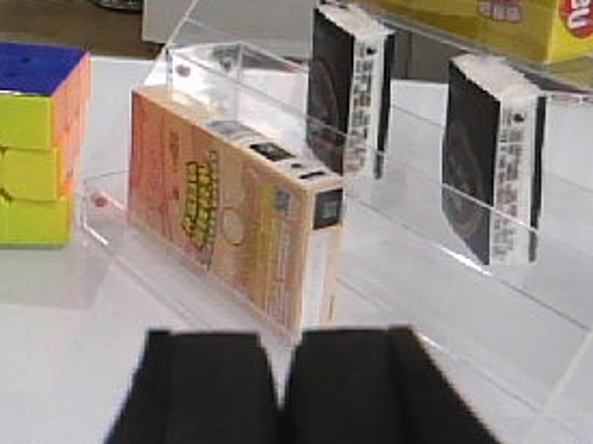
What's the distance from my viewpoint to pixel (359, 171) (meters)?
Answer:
Around 0.51 m.
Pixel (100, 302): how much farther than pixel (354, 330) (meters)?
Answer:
Around 0.42 m, I think.
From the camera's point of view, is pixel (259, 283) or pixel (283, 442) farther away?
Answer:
Looks like pixel (259, 283).
